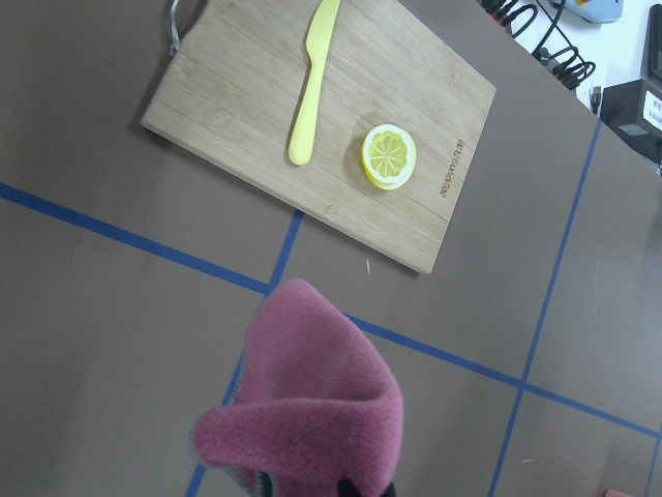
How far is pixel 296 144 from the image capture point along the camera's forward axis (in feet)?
1.426

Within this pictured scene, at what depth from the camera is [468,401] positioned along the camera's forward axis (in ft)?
1.937

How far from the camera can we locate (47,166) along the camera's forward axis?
1.169 feet

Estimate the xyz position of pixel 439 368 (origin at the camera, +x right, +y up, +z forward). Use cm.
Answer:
(12.6, -13.7, 56.3)

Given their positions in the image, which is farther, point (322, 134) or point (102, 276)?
point (322, 134)

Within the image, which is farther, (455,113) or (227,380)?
(455,113)

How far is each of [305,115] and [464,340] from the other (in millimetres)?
329

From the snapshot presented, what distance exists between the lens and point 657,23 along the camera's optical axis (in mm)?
934

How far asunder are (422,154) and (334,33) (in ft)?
0.501

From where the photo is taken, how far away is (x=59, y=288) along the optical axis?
0.364 meters

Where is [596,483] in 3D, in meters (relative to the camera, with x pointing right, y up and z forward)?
(0.409, -0.358, 0.739)

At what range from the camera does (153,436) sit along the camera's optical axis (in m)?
0.404

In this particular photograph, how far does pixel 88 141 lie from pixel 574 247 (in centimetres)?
62.3

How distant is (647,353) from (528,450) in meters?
0.313

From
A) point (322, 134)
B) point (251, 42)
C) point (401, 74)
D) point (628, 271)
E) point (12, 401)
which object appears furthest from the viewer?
point (628, 271)

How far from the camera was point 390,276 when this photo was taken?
1.713ft

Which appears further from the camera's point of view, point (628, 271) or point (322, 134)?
point (628, 271)

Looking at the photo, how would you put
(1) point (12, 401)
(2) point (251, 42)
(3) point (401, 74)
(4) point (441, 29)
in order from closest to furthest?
(1) point (12, 401)
(2) point (251, 42)
(3) point (401, 74)
(4) point (441, 29)

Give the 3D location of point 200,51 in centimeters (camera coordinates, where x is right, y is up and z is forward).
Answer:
(-10.8, 16.4, 39.4)

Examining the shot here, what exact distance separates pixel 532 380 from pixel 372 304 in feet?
0.955

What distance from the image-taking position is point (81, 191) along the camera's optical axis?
368 mm

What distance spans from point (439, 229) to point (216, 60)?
0.288 m

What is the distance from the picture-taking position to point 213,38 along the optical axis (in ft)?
1.309
